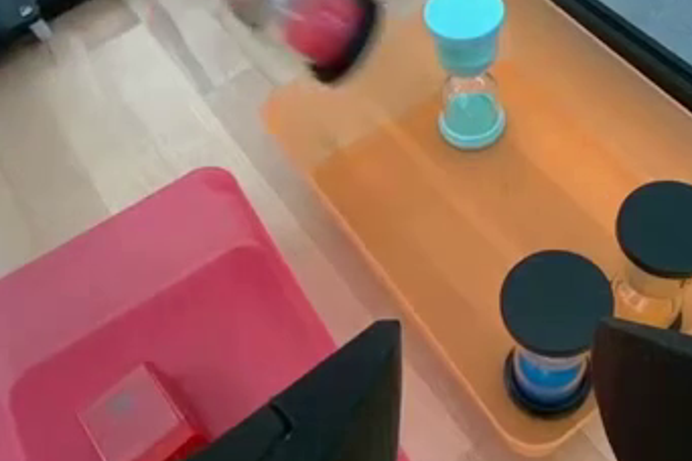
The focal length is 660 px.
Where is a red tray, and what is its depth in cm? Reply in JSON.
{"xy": [169, 291], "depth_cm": 40.2}
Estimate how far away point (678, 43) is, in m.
1.538
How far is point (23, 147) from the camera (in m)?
0.473
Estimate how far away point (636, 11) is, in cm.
160.6
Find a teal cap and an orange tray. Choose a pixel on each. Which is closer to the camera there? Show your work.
Teal cap: at (467, 7), depth ~ 36.4 cm
Orange tray: at (443, 210), depth ~ 41.5 cm
Comparison: 36.4 < 41.5
Closer to the camera: teal cap
